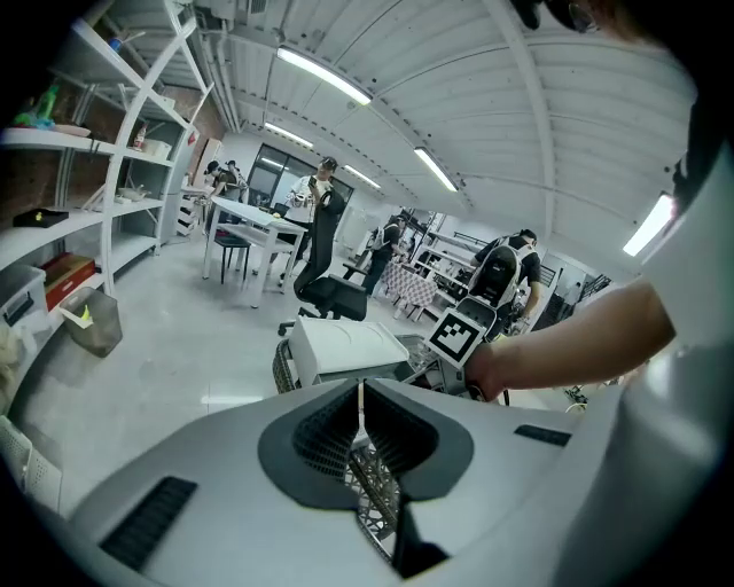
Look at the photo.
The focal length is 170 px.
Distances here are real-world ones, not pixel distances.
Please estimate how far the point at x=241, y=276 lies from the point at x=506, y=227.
16.9 ft
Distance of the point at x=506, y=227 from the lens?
10.5 ft
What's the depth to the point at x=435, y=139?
6.7 ft
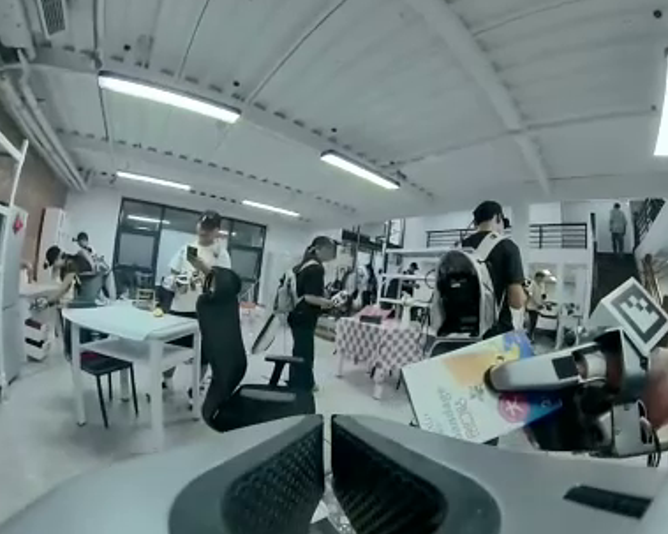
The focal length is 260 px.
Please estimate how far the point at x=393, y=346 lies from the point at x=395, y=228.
11.6 ft
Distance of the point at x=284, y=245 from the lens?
17.8 ft
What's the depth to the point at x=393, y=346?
8.7 ft
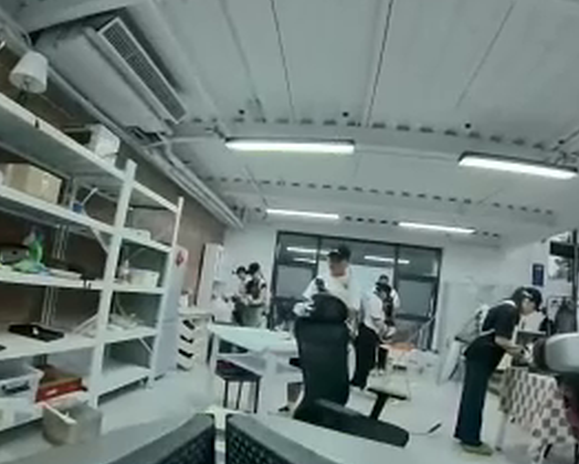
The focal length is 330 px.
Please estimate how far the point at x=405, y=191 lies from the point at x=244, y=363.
12.1 ft
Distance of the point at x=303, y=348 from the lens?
5.8 ft
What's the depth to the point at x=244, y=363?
8.2 ft
